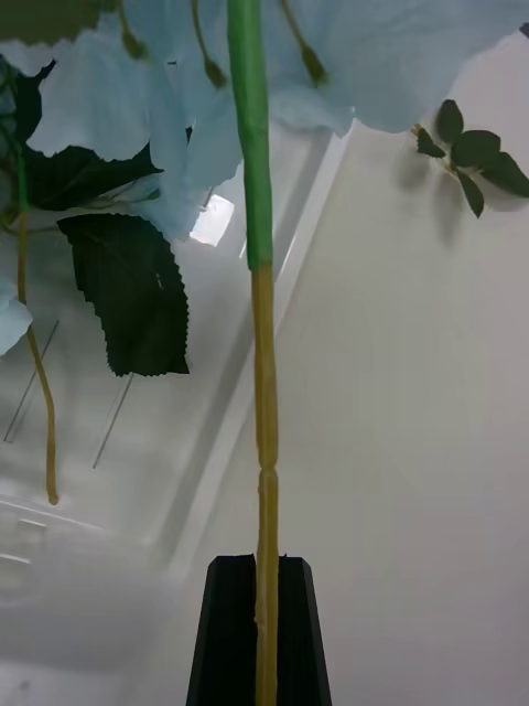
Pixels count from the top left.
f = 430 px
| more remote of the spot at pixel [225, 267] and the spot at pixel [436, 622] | spot at pixel [436, 622] |
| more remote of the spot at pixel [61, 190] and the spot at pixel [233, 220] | spot at pixel [233, 220] |
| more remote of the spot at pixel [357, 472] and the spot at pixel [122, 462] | spot at pixel [357, 472] |
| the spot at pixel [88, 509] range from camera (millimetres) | 259 |
